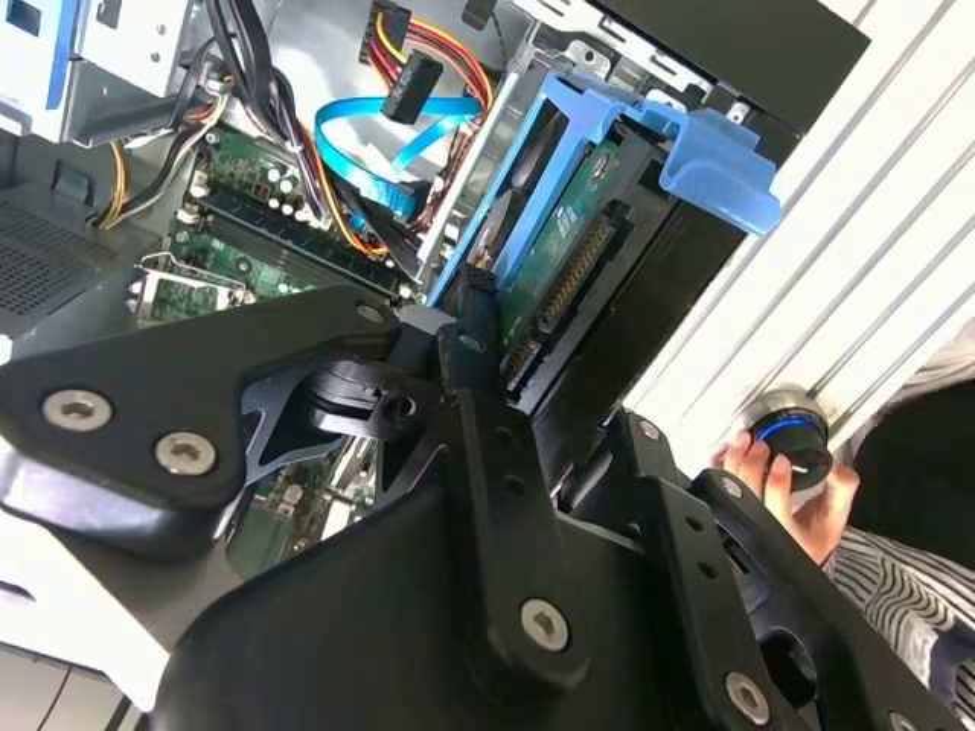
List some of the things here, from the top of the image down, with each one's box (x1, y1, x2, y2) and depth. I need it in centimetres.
- blue flat cable: [315, 97, 481, 219], 28.2 cm
- green motherboard: [206, 128, 312, 222], 38.0 cm
- green motherboard: [139, 224, 321, 324], 41.0 cm
- green motherboard: [227, 455, 370, 579], 47.7 cm

